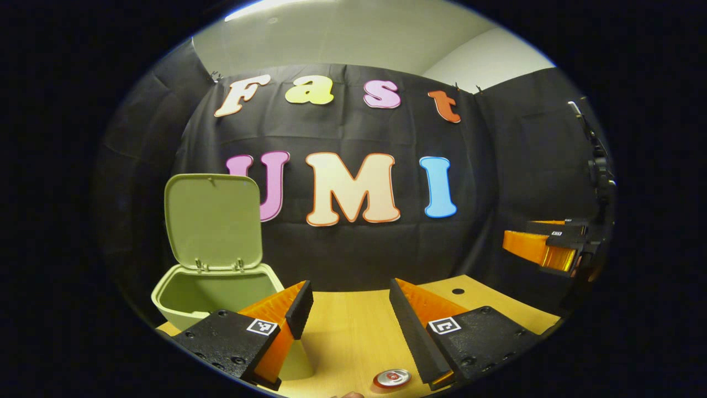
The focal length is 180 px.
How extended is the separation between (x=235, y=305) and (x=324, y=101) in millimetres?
907

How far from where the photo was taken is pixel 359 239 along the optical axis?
66.3 cm

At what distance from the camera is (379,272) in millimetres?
676

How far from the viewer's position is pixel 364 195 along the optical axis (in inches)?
26.36

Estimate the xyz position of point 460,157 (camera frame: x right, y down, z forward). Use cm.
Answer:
(49.9, -23.7, 69.4)

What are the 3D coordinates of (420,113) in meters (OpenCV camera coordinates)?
(0.330, -0.496, 0.723)

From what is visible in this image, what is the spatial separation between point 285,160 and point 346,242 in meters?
0.43

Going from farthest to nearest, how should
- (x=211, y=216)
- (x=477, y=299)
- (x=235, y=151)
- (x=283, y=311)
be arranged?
(x=235, y=151) > (x=477, y=299) > (x=211, y=216) > (x=283, y=311)

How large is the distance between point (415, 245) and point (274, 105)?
3.094 ft

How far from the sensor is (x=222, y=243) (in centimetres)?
25.8

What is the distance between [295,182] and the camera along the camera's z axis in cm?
64.1

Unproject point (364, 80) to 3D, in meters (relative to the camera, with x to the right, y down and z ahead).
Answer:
(0.059, -0.727, 0.718)

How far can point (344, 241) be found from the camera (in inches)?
25.93

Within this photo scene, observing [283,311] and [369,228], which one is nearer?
[283,311]

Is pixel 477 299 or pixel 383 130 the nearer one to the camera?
pixel 477 299

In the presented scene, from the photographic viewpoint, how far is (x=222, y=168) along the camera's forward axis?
609 mm

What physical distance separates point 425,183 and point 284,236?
2.010 ft

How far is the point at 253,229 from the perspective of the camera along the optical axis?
298mm

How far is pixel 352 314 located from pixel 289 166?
0.65 meters

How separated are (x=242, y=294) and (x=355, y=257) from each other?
1.514ft

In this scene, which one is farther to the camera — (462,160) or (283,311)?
(462,160)

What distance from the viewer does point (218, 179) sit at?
0.25 m

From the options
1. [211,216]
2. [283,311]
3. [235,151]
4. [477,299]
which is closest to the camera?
[283,311]
